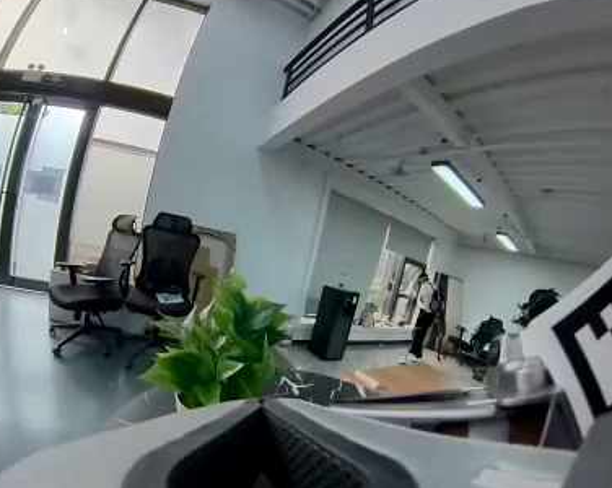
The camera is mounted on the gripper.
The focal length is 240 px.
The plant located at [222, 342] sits 35 cm from the camera.
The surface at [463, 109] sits 195 cm from the camera.
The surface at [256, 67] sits 309 cm from the camera.
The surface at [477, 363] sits 481 cm from the camera.
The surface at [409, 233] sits 525 cm from the camera.
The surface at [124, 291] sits 159 cm from the camera.
